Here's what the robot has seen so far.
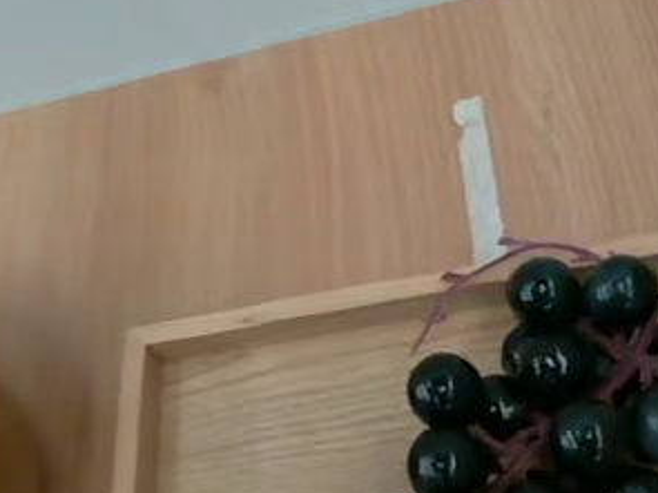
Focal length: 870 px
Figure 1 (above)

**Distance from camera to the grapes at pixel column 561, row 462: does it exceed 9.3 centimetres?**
Yes

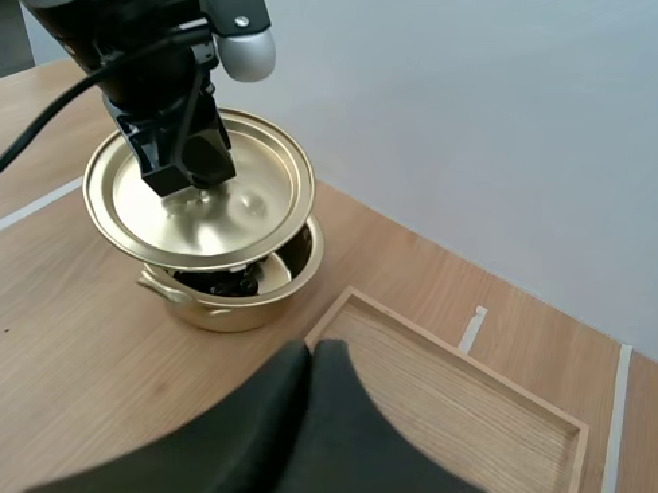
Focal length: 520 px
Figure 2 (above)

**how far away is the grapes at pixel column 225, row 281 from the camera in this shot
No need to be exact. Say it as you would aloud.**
Forty-five centimetres

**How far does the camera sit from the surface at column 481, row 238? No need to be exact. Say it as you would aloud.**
Fifty-nine centimetres

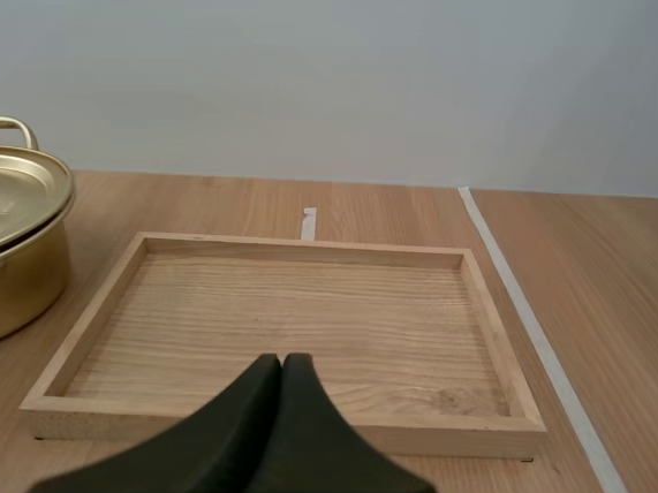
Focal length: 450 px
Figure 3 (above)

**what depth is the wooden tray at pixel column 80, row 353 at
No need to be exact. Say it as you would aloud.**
Twenty-six centimetres

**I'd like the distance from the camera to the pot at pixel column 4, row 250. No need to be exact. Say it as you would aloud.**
Twenty-five centimetres

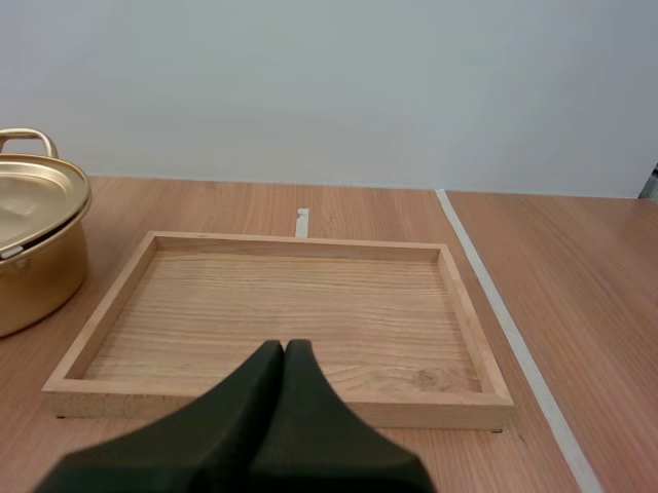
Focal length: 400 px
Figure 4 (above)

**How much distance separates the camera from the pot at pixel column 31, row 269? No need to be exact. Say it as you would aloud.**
Twenty-five centimetres

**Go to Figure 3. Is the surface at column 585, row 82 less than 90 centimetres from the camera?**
Yes

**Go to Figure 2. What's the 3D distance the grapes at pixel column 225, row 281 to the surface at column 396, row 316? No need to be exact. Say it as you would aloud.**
Seventeen centimetres

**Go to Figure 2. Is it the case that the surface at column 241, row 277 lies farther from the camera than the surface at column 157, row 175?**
Yes

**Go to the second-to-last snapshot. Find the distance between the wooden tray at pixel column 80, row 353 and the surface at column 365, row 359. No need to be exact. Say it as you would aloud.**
Seventeen centimetres

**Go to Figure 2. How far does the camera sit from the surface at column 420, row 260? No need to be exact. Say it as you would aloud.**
Sixty-one centimetres

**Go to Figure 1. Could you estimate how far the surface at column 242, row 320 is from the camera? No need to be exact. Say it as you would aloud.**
Thirty centimetres

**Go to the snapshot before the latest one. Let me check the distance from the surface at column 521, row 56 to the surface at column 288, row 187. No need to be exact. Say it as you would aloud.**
Twenty-five centimetres

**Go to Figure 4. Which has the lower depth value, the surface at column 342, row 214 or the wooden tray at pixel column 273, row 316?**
The wooden tray at pixel column 273, row 316

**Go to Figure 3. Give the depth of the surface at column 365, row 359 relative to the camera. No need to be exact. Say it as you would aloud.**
Twenty-seven centimetres

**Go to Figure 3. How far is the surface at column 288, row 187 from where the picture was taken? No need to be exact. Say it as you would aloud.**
Forty-seven centimetres

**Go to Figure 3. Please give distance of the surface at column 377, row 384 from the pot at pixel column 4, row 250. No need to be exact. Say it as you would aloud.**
Twenty-two centimetres

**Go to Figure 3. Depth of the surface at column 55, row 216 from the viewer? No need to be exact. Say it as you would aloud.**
Twenty-eight centimetres

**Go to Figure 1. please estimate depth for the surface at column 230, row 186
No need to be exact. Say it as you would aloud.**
Thirty-seven centimetres

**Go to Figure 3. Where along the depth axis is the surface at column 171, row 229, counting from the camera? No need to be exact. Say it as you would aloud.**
Thirty-nine centimetres

